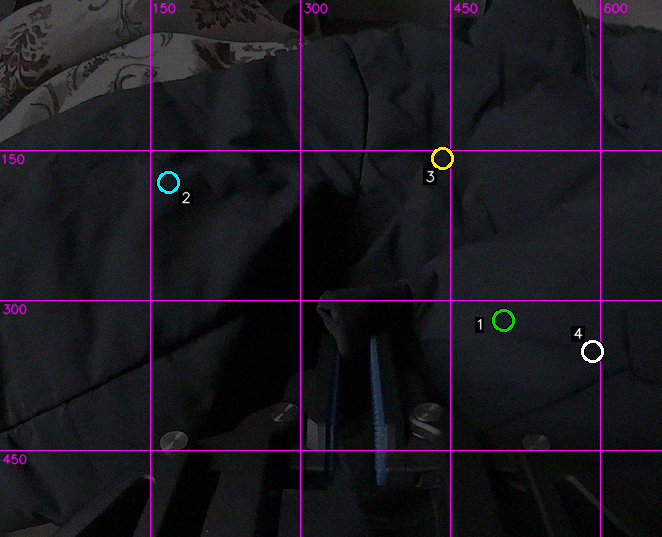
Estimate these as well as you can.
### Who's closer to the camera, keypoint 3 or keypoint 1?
Keypoint 1

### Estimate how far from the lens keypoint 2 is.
Approx. 132 mm

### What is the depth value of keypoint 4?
Approx. 89 mm

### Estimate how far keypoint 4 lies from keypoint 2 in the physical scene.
Approx. 167 mm

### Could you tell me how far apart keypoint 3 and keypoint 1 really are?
Approx. 111 mm

